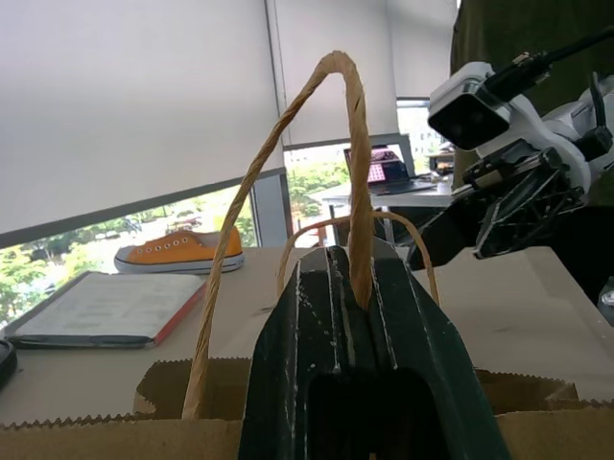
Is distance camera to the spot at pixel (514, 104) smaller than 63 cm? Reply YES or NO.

YES

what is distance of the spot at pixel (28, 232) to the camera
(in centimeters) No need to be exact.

75 cm

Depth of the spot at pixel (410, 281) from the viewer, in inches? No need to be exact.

3 in

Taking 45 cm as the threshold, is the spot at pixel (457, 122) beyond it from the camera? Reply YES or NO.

NO

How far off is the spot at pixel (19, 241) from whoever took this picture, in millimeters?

736 mm

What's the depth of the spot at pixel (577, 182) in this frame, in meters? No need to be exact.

0.24 m

